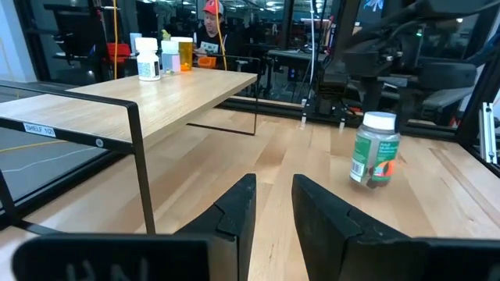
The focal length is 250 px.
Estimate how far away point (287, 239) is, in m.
0.32
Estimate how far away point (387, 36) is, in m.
0.35
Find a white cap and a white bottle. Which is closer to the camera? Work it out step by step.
White cap: pixel (379, 120), depth ≈ 39.2 cm
White bottle: pixel (148, 55), depth ≈ 43.8 cm
Comparison: 39.2 < 43.8
Closer: white cap
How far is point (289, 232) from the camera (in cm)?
33.1
